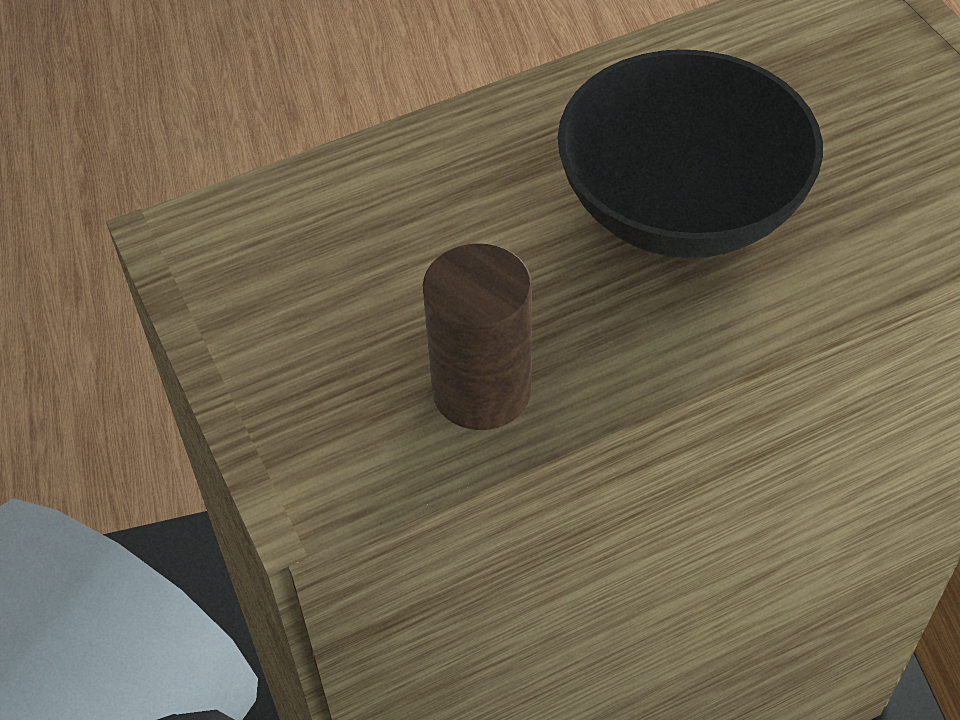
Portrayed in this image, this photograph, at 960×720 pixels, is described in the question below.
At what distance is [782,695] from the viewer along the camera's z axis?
906mm

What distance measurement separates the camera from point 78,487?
193.8 cm

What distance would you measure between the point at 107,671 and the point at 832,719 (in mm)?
735

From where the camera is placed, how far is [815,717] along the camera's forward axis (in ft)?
3.21

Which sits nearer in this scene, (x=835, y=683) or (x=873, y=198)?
(x=873, y=198)

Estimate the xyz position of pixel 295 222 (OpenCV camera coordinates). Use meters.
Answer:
(-0.079, -0.059, 0.619)

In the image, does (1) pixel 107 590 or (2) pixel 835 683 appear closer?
(1) pixel 107 590

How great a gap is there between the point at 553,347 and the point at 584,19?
1.98 metres

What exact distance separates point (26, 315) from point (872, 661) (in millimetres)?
1508

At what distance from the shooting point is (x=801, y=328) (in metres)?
0.58

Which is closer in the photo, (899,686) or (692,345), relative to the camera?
(692,345)

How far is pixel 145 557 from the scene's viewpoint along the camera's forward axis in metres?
1.15

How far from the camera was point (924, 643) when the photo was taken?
149.8 cm

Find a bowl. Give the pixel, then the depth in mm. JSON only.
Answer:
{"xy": [689, 151], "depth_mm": 632}

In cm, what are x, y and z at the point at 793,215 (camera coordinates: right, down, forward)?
(13.2, -6.1, 61.4)

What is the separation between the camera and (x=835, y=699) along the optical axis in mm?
968

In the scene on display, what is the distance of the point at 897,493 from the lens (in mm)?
737

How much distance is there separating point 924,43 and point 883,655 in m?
0.43
